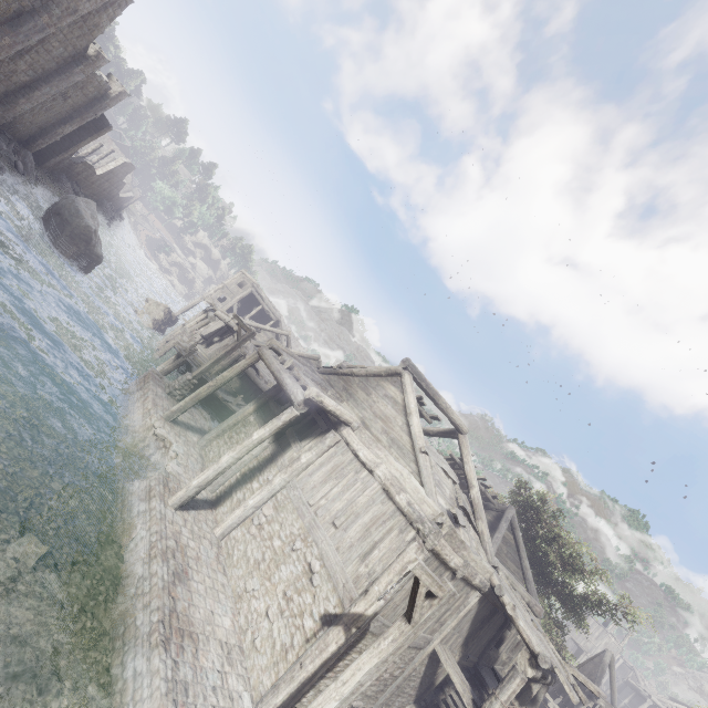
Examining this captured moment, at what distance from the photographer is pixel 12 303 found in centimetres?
1366

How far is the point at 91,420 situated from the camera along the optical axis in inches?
492

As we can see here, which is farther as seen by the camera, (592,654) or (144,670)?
(592,654)

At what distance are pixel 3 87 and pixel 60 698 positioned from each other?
32160 mm

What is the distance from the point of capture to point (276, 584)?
9719 mm

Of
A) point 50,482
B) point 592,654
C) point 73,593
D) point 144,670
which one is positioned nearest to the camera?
point 144,670

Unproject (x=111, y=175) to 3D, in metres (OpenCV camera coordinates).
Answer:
(-30.10, -22.14, 43.88)

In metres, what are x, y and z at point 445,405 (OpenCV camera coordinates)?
(3.64, 2.05, 14.10)

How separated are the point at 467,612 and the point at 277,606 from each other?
22.3 feet

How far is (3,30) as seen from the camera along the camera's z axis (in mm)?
18594

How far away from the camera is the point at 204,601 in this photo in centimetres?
883

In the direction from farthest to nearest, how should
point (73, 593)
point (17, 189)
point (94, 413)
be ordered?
1. point (17, 189)
2. point (94, 413)
3. point (73, 593)

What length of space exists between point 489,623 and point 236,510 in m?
10.2

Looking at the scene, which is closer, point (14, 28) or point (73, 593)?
point (73, 593)

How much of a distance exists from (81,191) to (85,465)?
138ft

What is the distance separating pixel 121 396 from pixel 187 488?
25.8 ft

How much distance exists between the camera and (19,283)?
15367mm

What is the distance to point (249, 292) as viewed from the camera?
135 ft

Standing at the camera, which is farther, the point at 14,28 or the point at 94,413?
the point at 14,28

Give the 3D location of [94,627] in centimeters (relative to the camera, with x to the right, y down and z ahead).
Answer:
(-514, 542, 701)

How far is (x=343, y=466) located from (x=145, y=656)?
6.36 meters

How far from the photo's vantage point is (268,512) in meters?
11.4

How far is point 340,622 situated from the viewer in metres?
8.27
